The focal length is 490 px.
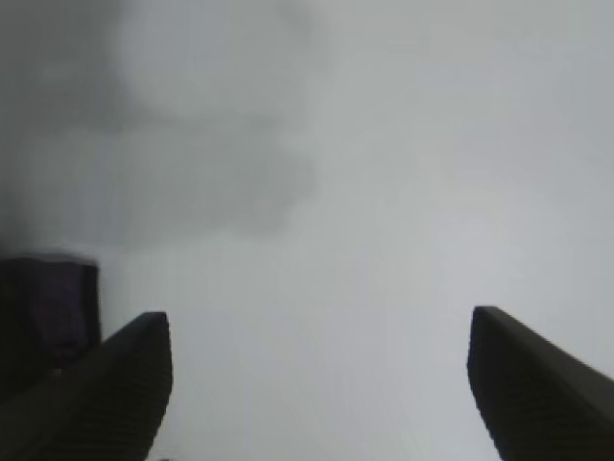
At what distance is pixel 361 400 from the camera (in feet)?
0.927

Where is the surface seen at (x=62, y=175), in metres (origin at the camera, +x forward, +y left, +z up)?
(0.265, 0.132, 0.024)

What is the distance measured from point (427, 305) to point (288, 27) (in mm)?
167

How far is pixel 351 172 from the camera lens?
26.4cm

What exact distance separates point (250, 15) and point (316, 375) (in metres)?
0.197

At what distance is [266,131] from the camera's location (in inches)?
10.27

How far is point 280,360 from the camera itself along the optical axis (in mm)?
279

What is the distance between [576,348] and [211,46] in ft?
0.845

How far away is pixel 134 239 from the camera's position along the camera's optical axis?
10.61 inches

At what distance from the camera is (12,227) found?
26.9cm

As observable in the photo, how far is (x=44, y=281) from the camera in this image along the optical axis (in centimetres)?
25.4

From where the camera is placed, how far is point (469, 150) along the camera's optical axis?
262mm

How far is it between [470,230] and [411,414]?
11.1 centimetres

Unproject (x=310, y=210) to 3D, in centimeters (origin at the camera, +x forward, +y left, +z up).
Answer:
(26.7, 0.0, 0.5)

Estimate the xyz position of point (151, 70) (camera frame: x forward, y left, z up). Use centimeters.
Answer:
(25.6, 8.2, 7.7)

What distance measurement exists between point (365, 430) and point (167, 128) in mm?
202

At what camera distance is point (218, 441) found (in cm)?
28.5

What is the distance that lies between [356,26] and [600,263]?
0.183 m
